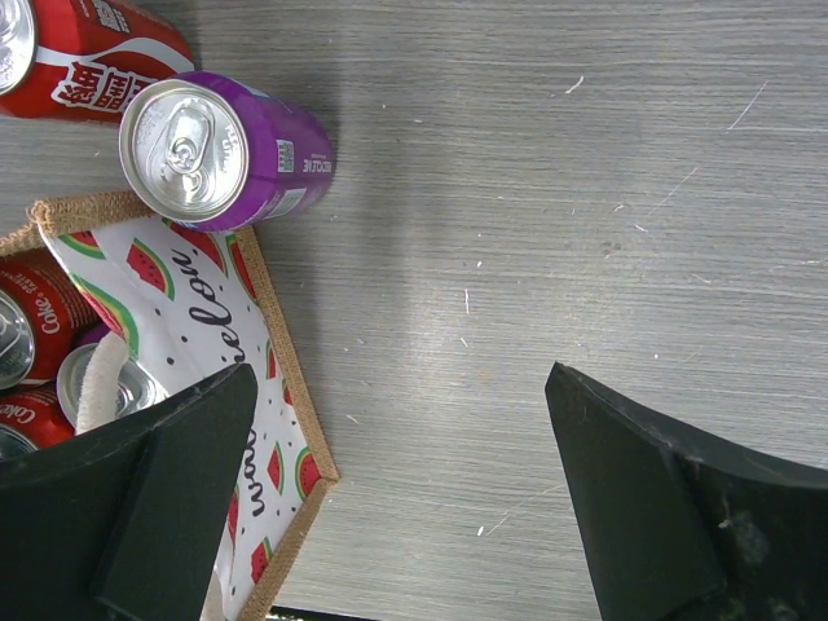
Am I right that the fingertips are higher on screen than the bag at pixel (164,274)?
no
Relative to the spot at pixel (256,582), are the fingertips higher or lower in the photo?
higher
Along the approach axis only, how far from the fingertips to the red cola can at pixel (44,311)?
6.8 centimetres
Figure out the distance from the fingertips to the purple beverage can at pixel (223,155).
11.7 centimetres
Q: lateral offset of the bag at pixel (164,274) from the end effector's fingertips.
left by 10.5 centimetres
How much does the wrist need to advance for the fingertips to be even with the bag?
7.6 centimetres
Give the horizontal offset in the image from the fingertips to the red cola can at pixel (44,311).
left by 16.5 centimetres
